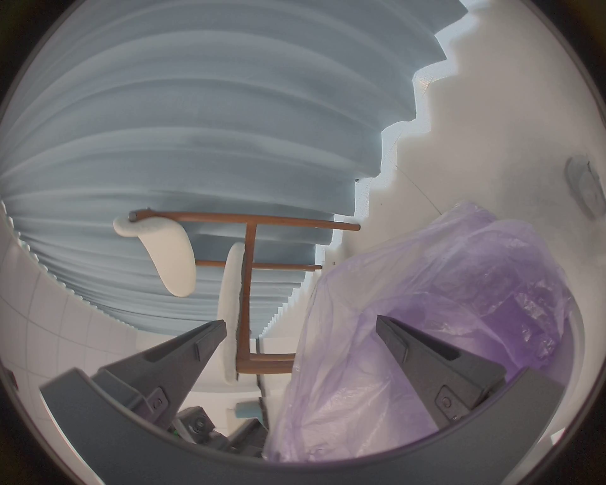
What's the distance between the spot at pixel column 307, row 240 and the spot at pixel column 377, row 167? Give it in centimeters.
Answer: 40.5
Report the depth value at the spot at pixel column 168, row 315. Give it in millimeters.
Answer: 1492
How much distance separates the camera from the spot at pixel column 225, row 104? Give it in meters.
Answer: 0.292
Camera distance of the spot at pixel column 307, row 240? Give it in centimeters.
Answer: 72.4
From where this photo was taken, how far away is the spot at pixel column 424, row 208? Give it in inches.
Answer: 14.2
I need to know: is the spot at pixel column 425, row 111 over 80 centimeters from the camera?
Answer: No
